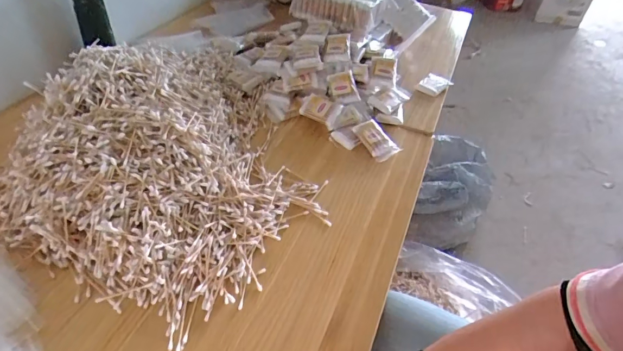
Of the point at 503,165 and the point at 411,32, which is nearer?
the point at 411,32

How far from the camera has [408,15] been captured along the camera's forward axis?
1.14 meters

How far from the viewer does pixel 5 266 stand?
515 mm

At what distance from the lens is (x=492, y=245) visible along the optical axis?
138.7 centimetres

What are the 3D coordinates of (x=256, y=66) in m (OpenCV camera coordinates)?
(-0.132, -0.264, 0.921)

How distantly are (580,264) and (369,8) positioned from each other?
1.18 meters

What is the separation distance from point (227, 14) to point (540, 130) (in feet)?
5.15

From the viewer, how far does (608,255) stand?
138.3 centimetres

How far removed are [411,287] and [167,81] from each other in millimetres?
826

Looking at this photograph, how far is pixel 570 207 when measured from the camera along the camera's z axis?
4.859 feet

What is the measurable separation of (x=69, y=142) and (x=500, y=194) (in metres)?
1.39

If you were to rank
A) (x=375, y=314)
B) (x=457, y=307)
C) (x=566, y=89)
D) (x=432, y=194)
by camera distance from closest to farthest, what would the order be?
(x=375, y=314)
(x=457, y=307)
(x=432, y=194)
(x=566, y=89)

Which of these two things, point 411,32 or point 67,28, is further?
point 411,32

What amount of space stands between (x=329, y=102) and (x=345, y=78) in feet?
0.29

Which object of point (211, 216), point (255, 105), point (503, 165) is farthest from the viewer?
point (503, 165)

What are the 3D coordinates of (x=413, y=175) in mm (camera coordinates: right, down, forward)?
(208, -1, 780)

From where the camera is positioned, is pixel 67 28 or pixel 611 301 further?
pixel 67 28

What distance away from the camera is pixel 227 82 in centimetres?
90.2

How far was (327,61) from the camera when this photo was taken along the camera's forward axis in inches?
36.63

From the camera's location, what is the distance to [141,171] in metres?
0.59

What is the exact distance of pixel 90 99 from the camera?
26.36 inches

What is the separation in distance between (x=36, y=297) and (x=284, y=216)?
0.36 metres

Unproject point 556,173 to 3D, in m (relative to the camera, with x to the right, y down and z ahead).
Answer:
(1.058, -0.008, 1.647)
